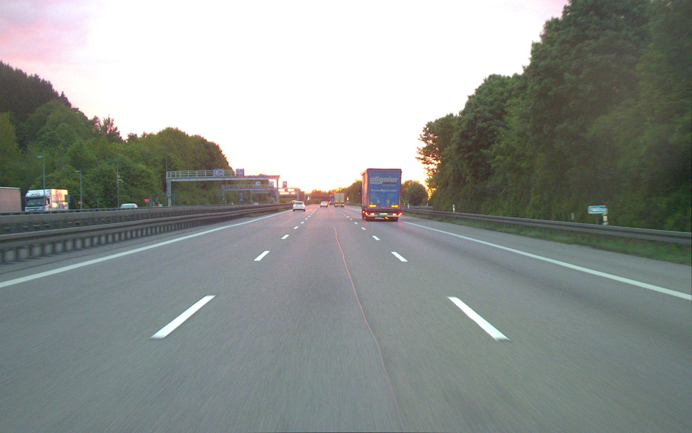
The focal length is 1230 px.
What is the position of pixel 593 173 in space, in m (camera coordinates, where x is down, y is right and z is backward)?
(-1.97, 12.63, -62.50)

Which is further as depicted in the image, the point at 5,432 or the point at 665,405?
the point at 665,405

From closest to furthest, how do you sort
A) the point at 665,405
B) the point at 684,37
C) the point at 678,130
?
1. the point at 665,405
2. the point at 684,37
3. the point at 678,130

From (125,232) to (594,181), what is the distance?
1078 inches

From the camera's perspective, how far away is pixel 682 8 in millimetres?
44259

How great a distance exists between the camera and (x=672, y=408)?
30.9ft

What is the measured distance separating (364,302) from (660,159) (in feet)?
115

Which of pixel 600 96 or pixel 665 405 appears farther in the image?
pixel 600 96

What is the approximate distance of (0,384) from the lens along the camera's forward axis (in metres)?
10.2

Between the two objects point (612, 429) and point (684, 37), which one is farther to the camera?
point (684, 37)

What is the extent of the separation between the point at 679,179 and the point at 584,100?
43.4 ft

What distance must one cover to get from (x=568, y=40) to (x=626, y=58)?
391 cm

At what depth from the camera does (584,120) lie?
61882 millimetres

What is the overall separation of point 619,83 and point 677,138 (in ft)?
36.3

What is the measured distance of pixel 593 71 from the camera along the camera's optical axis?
2424 inches

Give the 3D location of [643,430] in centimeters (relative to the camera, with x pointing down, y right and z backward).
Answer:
(149, 205, -846)

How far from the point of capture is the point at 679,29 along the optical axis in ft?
137

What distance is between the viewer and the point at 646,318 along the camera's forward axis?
16.7 metres

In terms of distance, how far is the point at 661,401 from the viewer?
980cm

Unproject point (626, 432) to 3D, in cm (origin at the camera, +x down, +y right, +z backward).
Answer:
(149, 193, -841)

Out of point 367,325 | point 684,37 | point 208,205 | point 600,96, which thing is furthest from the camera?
point 208,205

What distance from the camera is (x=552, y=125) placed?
6699 cm

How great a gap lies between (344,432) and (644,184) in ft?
155
